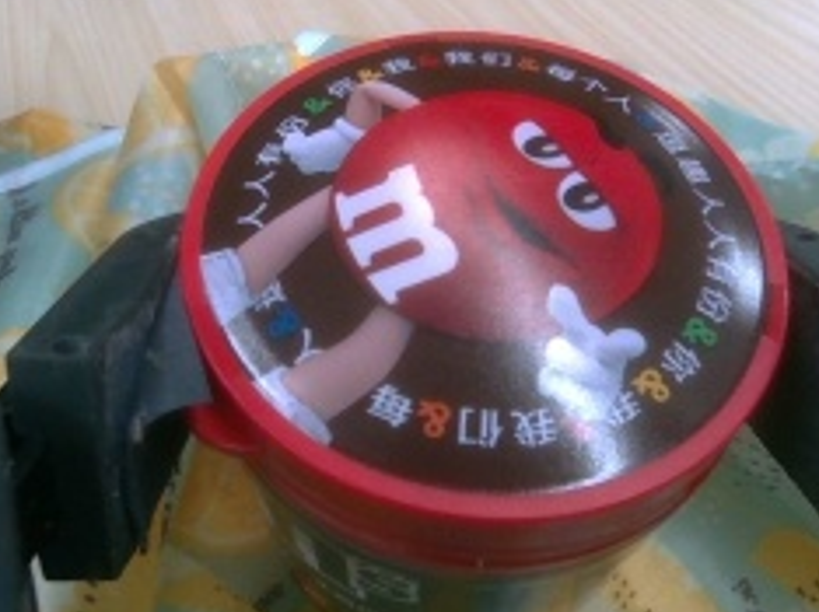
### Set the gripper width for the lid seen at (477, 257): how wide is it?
~2.2 in

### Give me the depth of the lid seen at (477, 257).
~2.7 in

